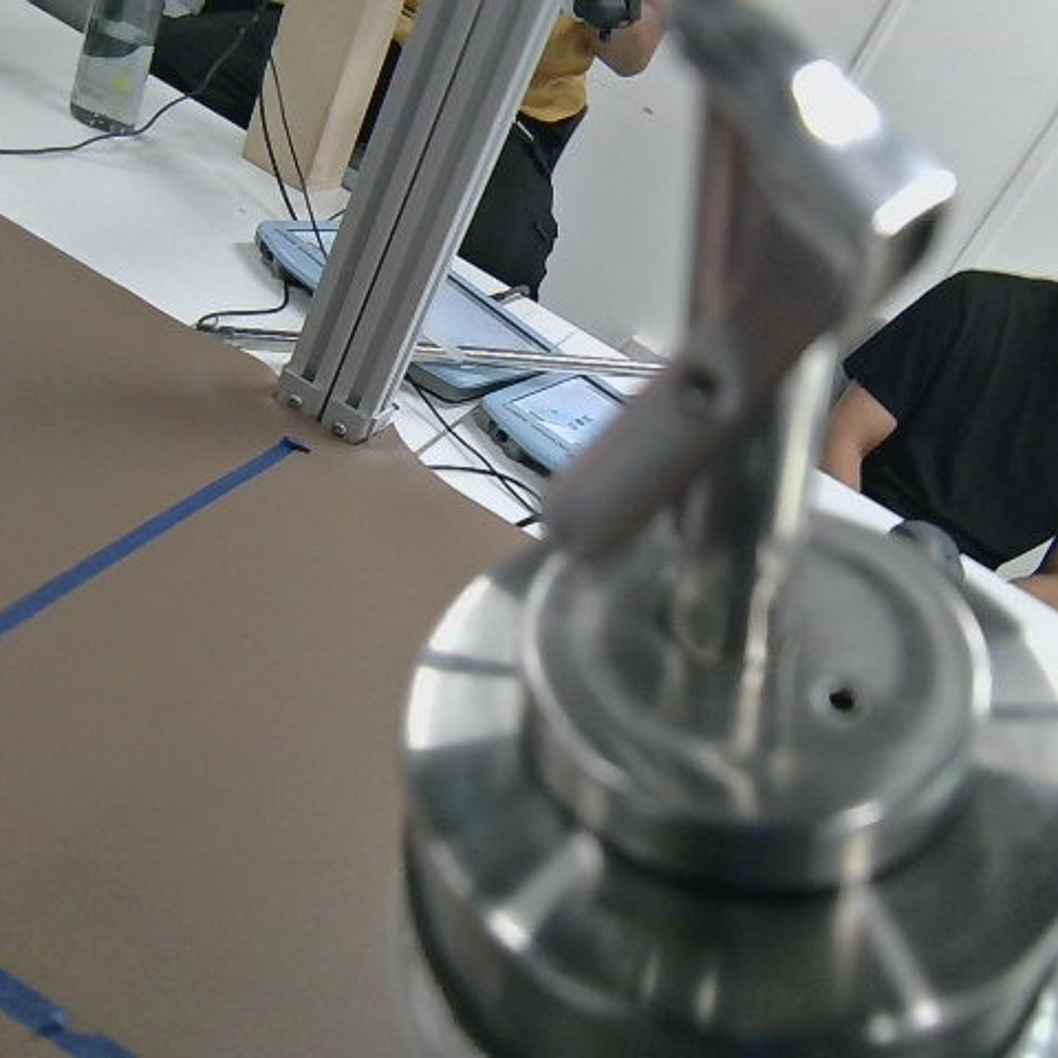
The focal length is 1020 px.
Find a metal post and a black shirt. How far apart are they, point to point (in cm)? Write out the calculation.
Metal post: at (422, 221), depth: about 57.1 cm
Black shirt: at (1023, 439), depth: about 148.6 cm
Offset in the image plane: about 73.0 cm
Depth offset = 148.6 - 57.1 = 91.5 cm
Distance = sqrt(offset in the image plane^2 + depth offset^2) = sqrt(73.0^2 + 91.5^2) = 117.1 cm
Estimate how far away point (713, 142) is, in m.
0.113
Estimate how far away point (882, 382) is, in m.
1.511
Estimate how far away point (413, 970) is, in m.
0.162
